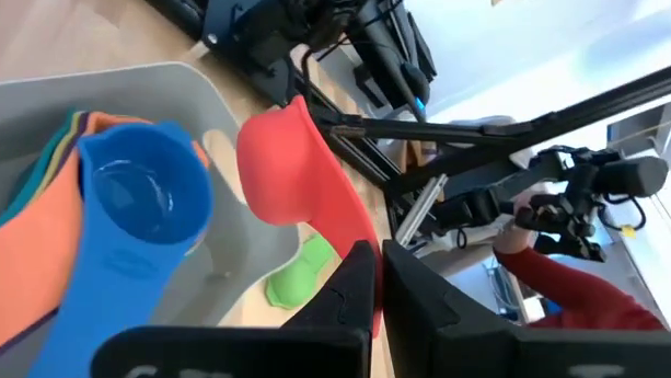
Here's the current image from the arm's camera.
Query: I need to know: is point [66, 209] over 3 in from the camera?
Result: Yes
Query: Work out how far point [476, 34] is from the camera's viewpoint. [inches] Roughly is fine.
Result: 107 in
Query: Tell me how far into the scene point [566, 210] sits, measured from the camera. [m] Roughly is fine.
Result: 0.59 m
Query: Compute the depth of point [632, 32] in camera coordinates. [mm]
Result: 2526 mm
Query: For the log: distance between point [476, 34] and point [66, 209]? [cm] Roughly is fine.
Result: 309 cm
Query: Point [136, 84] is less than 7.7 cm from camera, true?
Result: No
